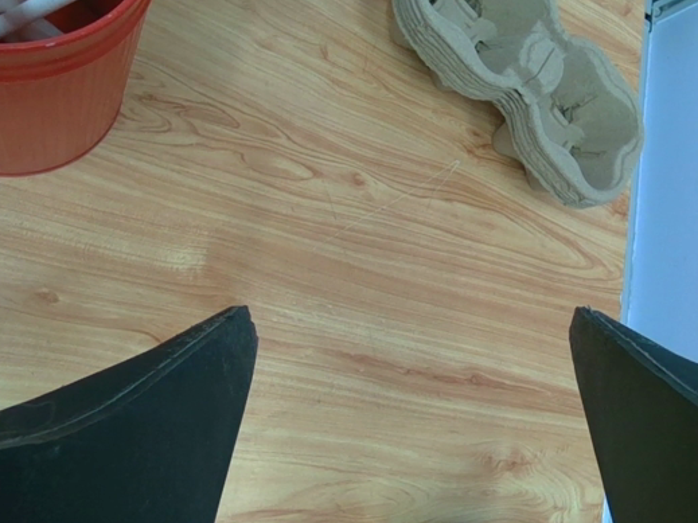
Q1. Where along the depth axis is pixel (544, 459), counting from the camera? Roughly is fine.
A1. 42 centimeters

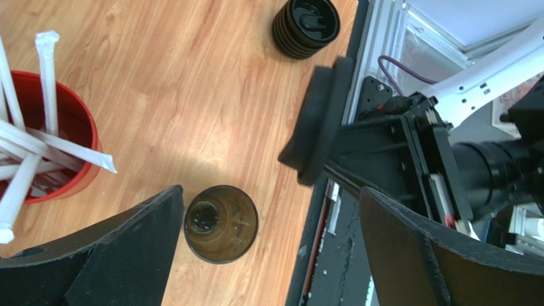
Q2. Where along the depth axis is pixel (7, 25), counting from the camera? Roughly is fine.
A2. 37 centimeters

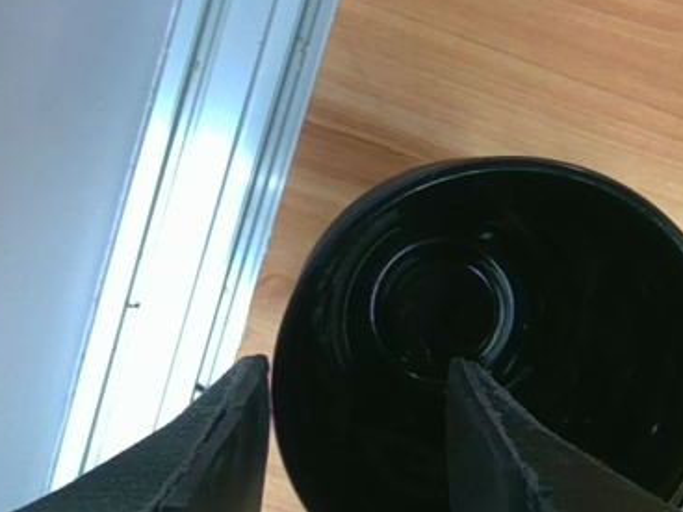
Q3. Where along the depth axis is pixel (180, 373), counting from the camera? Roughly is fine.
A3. 32 centimeters

